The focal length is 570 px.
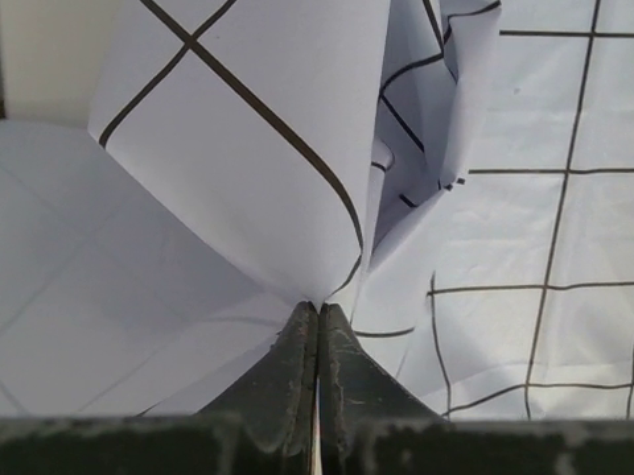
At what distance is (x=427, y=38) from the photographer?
32.2 cm

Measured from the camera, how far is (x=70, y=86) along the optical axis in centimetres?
32.0

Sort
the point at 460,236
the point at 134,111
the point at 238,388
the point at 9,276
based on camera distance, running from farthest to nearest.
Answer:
the point at 460,236
the point at 9,276
the point at 134,111
the point at 238,388

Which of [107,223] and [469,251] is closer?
[107,223]

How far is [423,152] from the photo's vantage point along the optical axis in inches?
13.84

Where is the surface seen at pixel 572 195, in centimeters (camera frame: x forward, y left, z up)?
(37.1, -16.9, 2.7)

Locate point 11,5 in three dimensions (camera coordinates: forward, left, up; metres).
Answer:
(0.303, 0.162, 0.123)

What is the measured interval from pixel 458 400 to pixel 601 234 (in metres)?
0.16

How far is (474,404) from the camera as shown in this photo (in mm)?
419

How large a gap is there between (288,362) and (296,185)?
0.06 m

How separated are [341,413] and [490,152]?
1.011 ft

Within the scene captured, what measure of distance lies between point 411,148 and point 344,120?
0.677ft

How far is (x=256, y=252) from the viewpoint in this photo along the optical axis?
0.519ft

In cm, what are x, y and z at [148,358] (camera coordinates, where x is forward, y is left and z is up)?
(34.1, 10.1, -7.3)

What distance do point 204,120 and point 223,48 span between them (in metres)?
0.02

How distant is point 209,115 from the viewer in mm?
156

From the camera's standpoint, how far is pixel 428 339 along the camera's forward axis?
0.40 metres

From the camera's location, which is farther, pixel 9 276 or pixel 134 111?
pixel 9 276

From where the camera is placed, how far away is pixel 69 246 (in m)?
0.34

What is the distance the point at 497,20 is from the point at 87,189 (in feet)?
0.85

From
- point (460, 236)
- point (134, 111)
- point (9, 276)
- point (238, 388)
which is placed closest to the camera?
point (238, 388)

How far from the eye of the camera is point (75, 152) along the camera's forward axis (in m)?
0.34

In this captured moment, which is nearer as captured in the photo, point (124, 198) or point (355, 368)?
point (355, 368)
